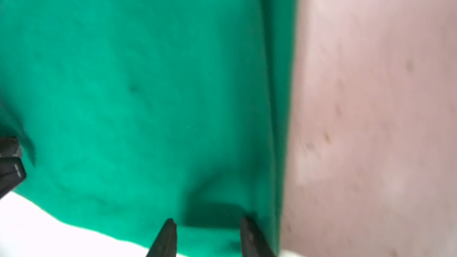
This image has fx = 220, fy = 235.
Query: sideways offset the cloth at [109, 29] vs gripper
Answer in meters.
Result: 0.035 m to the left, more or less.
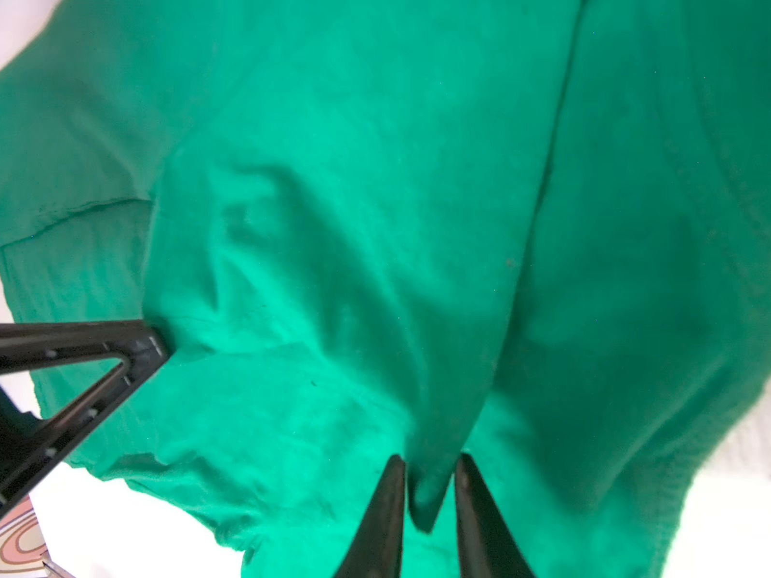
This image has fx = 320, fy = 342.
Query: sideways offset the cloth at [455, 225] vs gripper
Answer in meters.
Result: 0.010 m to the right, more or less.
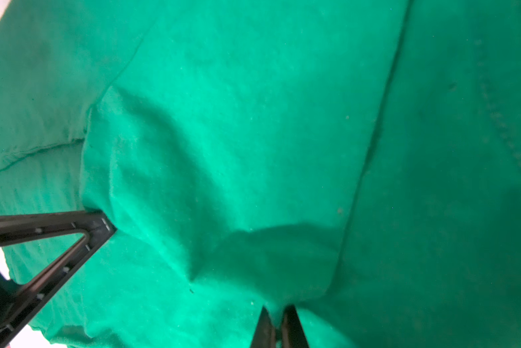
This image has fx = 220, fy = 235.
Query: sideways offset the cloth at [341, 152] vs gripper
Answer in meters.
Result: 0.024 m to the right, more or less.
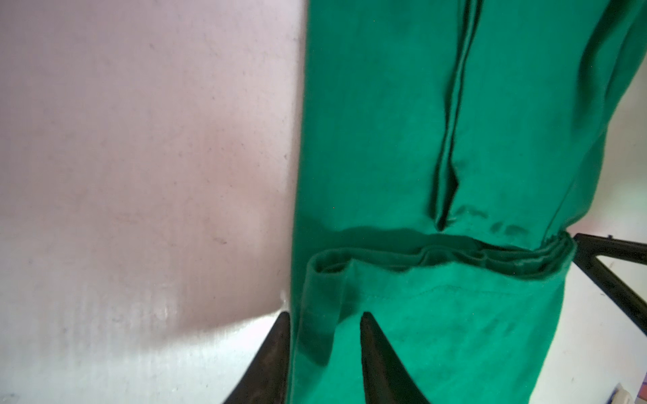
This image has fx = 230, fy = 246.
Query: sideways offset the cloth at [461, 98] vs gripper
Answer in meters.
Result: 0.062 m to the right, more or less.
